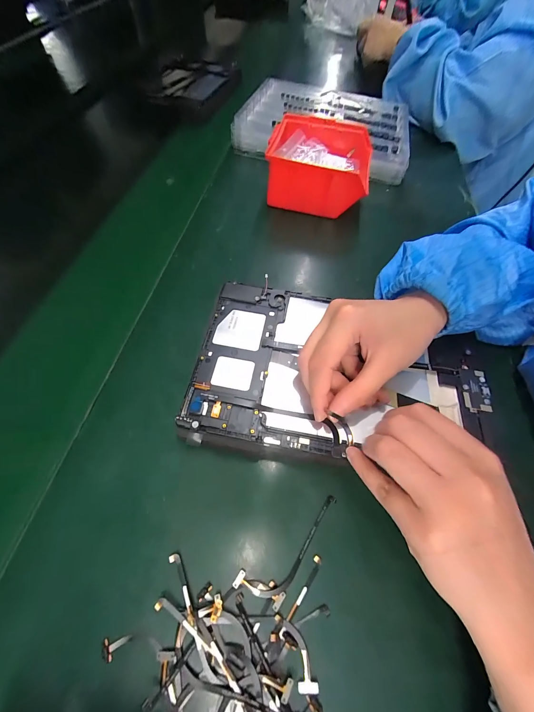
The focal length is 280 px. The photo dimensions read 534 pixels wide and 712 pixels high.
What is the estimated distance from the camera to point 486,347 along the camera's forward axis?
0.974 feet

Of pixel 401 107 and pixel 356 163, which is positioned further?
pixel 401 107

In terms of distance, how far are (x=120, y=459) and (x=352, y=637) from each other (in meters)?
0.20

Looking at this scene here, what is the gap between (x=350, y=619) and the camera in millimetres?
178

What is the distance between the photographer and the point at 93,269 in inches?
13.61

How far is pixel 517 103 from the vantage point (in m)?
0.51

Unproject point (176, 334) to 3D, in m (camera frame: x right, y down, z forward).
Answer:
(-0.097, -0.023, 0.298)

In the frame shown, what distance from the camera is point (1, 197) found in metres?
0.72

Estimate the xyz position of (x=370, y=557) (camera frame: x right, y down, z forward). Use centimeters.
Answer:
(7.3, 14.1, 19.4)

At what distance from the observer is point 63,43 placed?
0.74m

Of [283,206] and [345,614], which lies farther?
[283,206]

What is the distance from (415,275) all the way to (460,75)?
1.667ft

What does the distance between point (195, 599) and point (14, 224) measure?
1.05 metres

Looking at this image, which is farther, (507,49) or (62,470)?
(507,49)

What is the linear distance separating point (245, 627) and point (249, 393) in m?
0.15

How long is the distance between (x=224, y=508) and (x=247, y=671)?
0.283 feet

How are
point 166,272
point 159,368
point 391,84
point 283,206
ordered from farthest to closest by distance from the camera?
1. point 391,84
2. point 283,206
3. point 166,272
4. point 159,368

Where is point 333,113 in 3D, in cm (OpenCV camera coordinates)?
(11.9, -43.5, 49.5)

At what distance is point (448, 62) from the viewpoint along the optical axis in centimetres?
47.9

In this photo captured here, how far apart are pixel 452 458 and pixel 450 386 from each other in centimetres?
10.4

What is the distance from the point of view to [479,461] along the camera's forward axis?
15.0 centimetres

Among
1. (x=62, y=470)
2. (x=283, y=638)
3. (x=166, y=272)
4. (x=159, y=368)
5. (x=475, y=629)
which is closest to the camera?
(x=475, y=629)

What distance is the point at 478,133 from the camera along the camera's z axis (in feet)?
1.69
